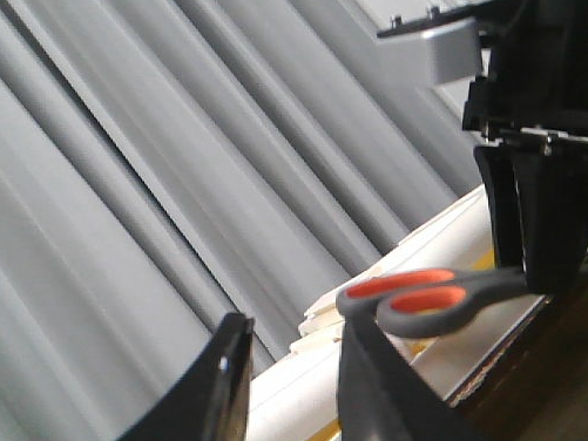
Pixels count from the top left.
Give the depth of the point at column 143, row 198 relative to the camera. 860 millimeters
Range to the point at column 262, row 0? 1044 millimeters
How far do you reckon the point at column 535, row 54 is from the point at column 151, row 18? 847 millimeters
